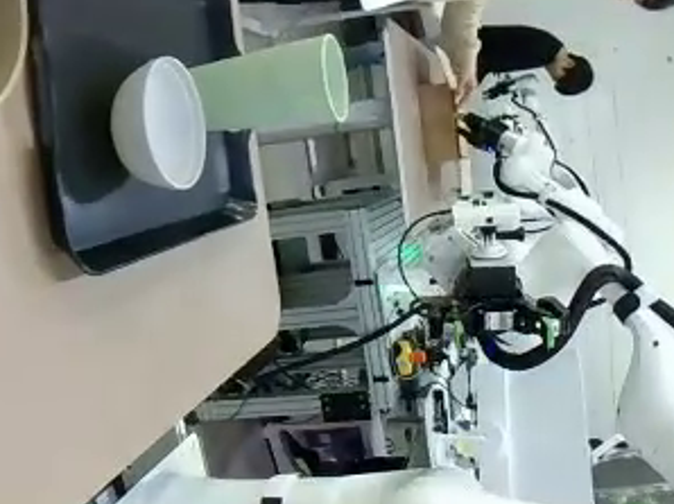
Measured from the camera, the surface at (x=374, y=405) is 2399 mm away.
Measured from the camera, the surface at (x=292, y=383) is 2607 mm away.
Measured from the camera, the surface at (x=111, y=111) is 657 mm away.
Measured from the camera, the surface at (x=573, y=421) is 2704 mm away.
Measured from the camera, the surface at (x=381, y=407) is 2407 mm away.
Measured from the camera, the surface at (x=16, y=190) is 561 mm away.
